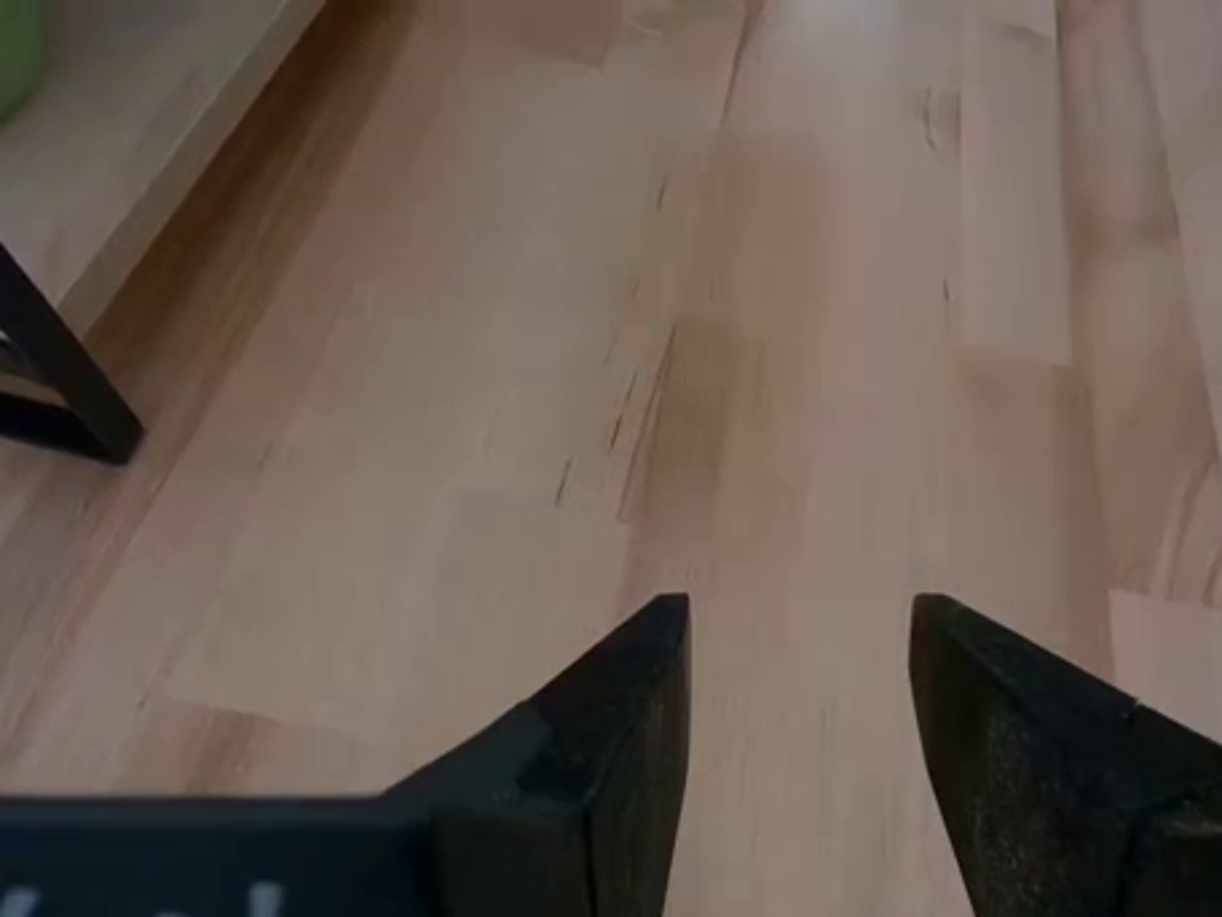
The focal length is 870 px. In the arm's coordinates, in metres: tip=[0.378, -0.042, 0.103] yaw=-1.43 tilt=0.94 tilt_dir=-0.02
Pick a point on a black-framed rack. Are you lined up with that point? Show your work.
Black-framed rack: at (89, 427)
Spot straight below the gripper: (679, 828)
Offset right in the image ~ -0.140 m
Offset up in the image ~ 0.073 m
Image right, in the arm's axes = (cos(yaw), sin(yaw)) = (cos(-1.43), sin(-1.43)) = (0.140, -0.990)
Image up, in the arm's axes = (-sin(yaw), cos(yaw)) = (0.990, 0.140)
Move = offset right * image right + offset up * image up = -0.140 * (0.140, -0.990) + 0.073 * (0.990, 0.140) = (0.053, 0.149) m
New position = tip + move = (0.378, -0.042) + (0.053, 0.149) = (0.431, 0.107) m
Distance to move = sqrt(0.053**2 + 0.149**2) = 0.158 m
Lined up (within 0.02 m)? 0.158 >= 0.02, so no
